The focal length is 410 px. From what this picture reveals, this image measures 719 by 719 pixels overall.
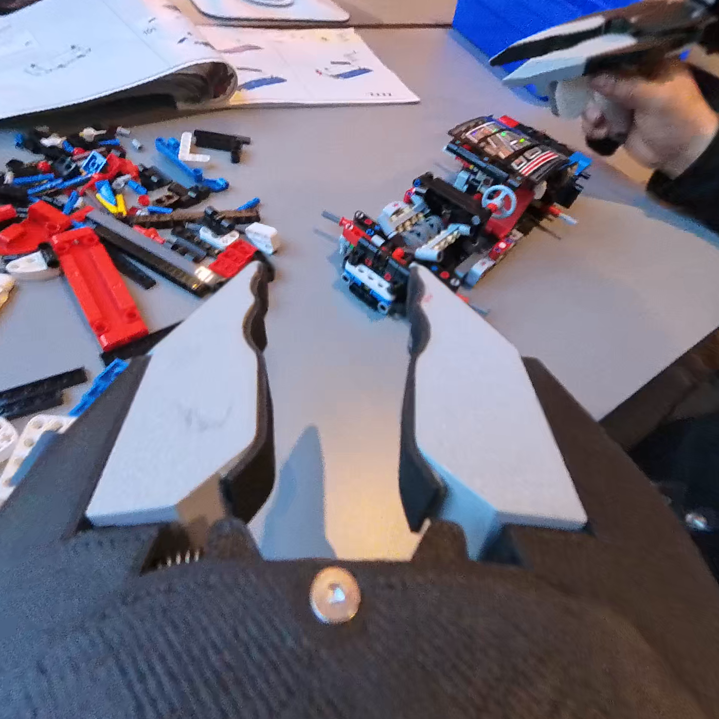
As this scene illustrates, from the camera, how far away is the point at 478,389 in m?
0.09

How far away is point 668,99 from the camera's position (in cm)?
36.0

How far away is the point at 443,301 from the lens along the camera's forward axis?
0.361 feet

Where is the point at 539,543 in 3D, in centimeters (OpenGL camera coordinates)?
(2.5, -2.5, -6.4)

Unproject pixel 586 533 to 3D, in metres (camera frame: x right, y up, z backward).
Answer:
(0.033, -0.024, -0.066)

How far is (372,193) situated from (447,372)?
11.27 inches

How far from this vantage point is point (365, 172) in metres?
0.35

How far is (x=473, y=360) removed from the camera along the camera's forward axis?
0.307 ft

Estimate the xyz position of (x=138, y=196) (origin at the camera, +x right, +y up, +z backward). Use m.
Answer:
(-0.158, 0.117, -0.275)

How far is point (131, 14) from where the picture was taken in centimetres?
34.0

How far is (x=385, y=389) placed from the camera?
0.24m

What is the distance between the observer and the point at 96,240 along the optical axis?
23.5cm

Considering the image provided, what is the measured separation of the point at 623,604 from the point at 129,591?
0.06 meters

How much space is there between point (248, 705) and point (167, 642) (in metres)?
0.01

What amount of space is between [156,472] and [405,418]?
0.144ft

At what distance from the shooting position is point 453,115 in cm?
45.1

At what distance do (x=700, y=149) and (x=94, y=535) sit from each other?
0.52 metres
